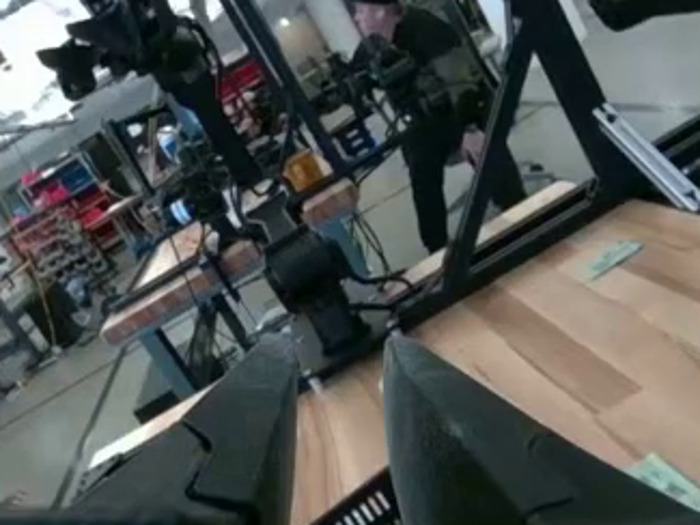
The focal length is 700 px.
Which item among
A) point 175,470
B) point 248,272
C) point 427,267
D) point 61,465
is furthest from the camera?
point 61,465

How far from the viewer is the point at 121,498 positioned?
0.060 m

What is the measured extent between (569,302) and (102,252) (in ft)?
14.243

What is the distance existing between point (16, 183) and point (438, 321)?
174.19 inches

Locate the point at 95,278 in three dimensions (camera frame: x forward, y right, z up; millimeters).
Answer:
(4556, -1713, -108)

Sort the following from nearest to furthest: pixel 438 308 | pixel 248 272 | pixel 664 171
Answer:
pixel 664 171 → pixel 438 308 → pixel 248 272

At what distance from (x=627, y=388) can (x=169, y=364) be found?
1.423m

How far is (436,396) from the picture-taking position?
92mm

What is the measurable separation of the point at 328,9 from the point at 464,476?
16.013 ft

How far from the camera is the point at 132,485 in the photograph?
63mm

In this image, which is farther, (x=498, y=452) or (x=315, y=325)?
(x=315, y=325)

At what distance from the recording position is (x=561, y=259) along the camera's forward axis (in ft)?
2.519

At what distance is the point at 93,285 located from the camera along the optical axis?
14.931 feet

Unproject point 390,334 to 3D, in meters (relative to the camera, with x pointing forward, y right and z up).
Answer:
(0.788, 0.043, -0.080)

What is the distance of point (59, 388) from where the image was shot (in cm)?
423.3

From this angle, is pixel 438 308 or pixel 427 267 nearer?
pixel 438 308

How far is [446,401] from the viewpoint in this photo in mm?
90

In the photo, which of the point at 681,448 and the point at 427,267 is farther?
the point at 427,267

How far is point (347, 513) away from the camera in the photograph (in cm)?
47.1

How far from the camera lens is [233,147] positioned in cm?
96.1

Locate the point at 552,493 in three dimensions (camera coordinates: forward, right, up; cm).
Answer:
(6.8, 1.9, -2.2)

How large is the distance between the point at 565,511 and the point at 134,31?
2.502 ft

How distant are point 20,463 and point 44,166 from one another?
204.0cm
